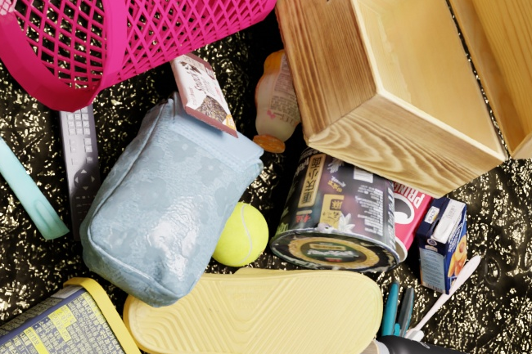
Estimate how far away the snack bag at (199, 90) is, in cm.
71.4
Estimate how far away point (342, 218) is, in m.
0.752
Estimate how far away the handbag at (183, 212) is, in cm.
68.8
